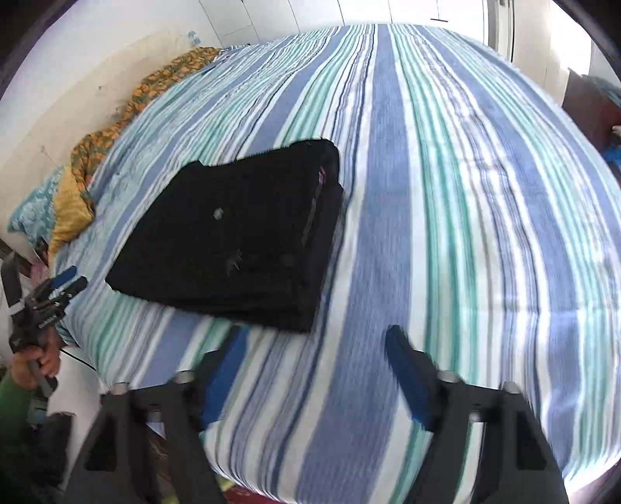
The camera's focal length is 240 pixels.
### Which is closer to where the photo was taken from, pixel (x=498, y=145) or pixel (x=503, y=320)?
pixel (x=503, y=320)

### Relative to the camera, is pixel (x=489, y=354) farther off than pixel (x=497, y=189)?
no

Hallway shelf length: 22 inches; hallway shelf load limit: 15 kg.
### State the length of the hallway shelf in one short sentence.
The hallway shelf is 22 inches long.

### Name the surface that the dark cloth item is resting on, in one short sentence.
It is resting on a bed with a striped cover.

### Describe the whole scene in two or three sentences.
A folded black garment lies on a bed covered with a striped blue, green and white bedspread. Two dark gripper fingers with blue parts reach in from the bottom edge, and a hand holding a dark device is visible at the left. Patterned orange and blue fabrics lie along the far left side of the bed, with white panels in the background.

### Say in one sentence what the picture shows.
The picture shows a black folded piece of clothing on a striped bed, with a gripper's two fingers in the foreground and a hand holding a device at the left.

### Pixel (x=407, y=70) and the folded pants seen at (x=232, y=240): which of them is farther from the lens?
pixel (x=407, y=70)

### Compute the norm of the vector from pixel (x=347, y=356) to the folded pants seen at (x=232, y=240). (Unit: cm) No need to be exact. Don't use digits.
fourteen centimetres

